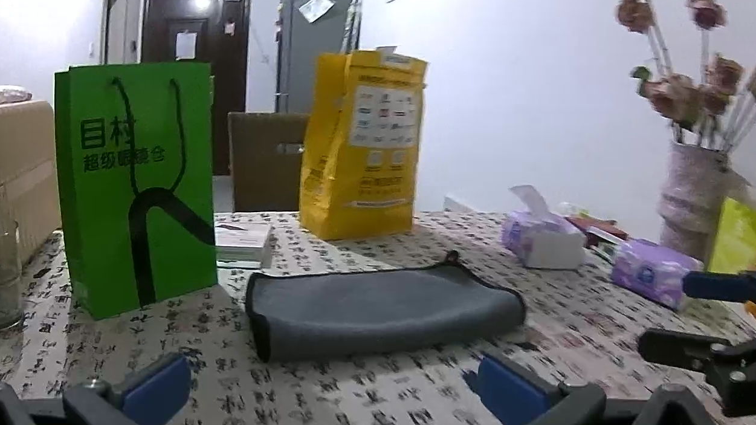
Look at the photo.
> To bring the fridge at (306,40) to the grey towel at (433,316), should the robot move it toward the left or the right side of the image?
right
> How far should the grey towel at (433,316) move left/right, up/down and forward/back, in the camera's frame, to reach where the yellow bag at (359,163) is? Give it in centimetres. Positive means right and down and forward.
-6.2, -20.1, +24.6
> Is the yellow bag at (359,163) more than 10 centimeters in width? True or false?
true
> To head to the grey towel at (433,316), should the fridge at (306,40) move down or up in the image?
down
> Which is it for the yellow bag at (359,163) to reach the fridge at (306,40): farther from the camera, or closer to it?
farther
